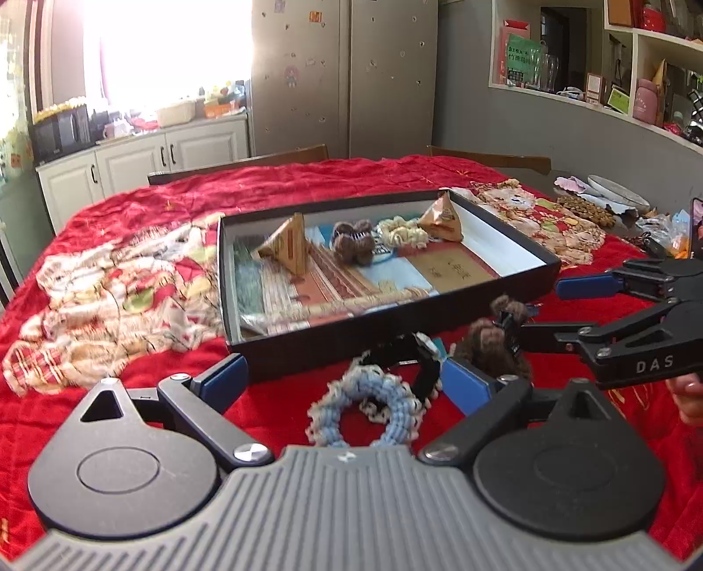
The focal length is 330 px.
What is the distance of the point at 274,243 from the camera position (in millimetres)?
320

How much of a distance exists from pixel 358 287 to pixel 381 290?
0.02m

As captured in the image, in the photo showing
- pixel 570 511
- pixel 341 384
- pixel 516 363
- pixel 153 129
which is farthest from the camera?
pixel 153 129

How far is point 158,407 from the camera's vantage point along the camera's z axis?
0.265 feet

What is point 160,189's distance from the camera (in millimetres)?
526

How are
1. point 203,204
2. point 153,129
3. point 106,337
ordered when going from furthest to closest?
point 153,129
point 203,204
point 106,337

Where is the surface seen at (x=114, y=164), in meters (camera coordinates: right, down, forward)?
(-1.290, -0.633, 1.390)

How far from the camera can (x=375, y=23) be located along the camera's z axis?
45.77 inches

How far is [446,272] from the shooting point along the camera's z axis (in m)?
0.33

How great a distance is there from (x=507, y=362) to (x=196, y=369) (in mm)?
225

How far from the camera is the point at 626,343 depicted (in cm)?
11.1

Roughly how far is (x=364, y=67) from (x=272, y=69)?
423mm

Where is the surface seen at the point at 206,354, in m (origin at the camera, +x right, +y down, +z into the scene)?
(-0.111, 0.059, 0.235)

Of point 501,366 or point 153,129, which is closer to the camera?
point 501,366

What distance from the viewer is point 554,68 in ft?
3.09

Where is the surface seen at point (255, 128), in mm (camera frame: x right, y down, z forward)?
(-406, -659, 1287)

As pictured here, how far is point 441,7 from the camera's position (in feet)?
4.07

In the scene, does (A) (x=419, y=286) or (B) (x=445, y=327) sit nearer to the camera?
(B) (x=445, y=327)

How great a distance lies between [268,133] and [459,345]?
137.0 cm

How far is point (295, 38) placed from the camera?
1111 millimetres

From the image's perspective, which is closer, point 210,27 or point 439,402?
point 439,402

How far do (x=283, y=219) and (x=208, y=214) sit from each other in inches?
6.04

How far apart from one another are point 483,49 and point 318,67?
0.76 m
